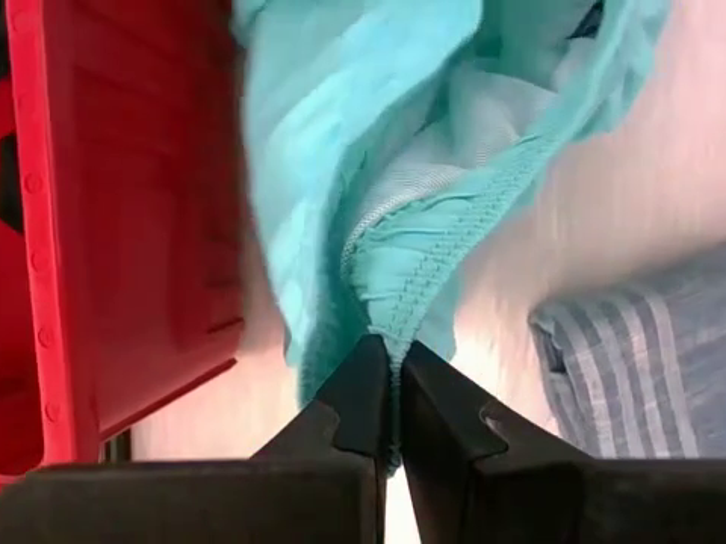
Of the spot at pixel column 643, row 295 and the spot at pixel column 180, row 428, the one sitting further away is the spot at pixel column 180, row 428.
Depth-wise, of the spot at pixel column 148, row 71 and the spot at pixel column 55, row 23, the nearer is the spot at pixel column 55, row 23.
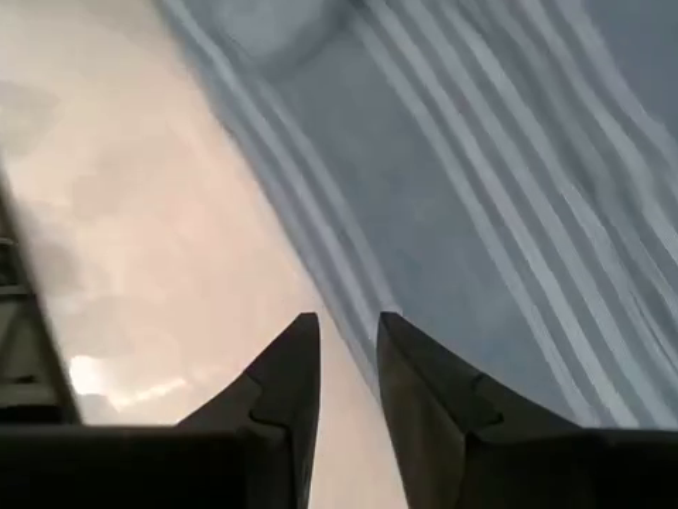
Of the spot at pixel column 230, row 365 and the spot at pixel column 410, row 371, the one sitting further away is the spot at pixel column 230, row 365.
Depth-wise, of the spot at pixel column 534, row 31 and the spot at pixel column 414, row 382, the nearer is the spot at pixel column 414, row 382.
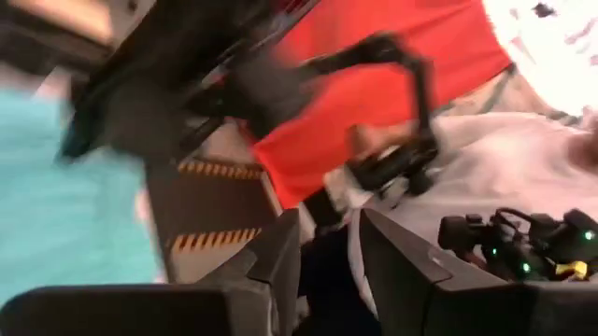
Of the spot at pixel column 64, row 243 and the spot at pixel column 393, row 253, the one sitting further away is the spot at pixel column 64, row 243.
Depth-wise, of the spot at pixel column 48, row 281 and the spot at pixel column 395, row 296, the nearer is the spot at pixel column 395, row 296.
